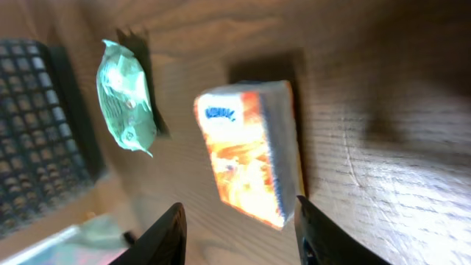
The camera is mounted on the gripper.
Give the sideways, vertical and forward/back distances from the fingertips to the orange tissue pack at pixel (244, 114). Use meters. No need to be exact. 0.01 metres right, 0.03 metres up, 0.03 metres forward.
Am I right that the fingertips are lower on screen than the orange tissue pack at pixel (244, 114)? Yes.
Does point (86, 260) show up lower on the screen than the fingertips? Yes.
